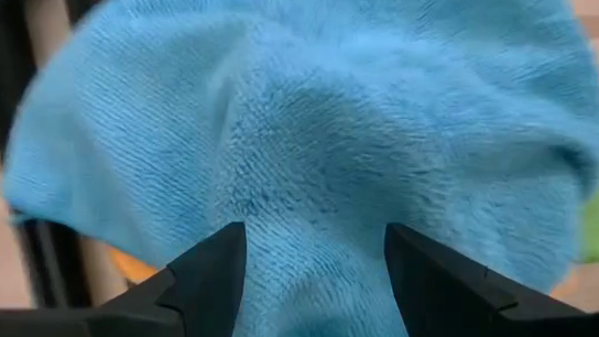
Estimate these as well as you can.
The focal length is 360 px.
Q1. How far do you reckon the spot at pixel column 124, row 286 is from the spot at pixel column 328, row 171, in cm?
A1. From the spot at pixel column 124, row 286 to the spot at pixel column 328, row 171 it is 16.0 cm.

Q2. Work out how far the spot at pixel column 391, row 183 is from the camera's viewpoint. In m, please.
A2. In camera coordinates, the spot at pixel column 391, row 183 has a depth of 0.123 m.

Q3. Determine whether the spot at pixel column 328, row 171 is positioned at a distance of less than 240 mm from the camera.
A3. yes

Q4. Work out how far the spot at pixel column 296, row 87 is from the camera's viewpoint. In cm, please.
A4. The spot at pixel column 296, row 87 sits 12.0 cm from the camera.

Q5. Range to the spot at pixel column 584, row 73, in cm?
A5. The camera is separated from the spot at pixel column 584, row 73 by 14.4 cm.

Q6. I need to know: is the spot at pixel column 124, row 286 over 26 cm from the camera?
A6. no

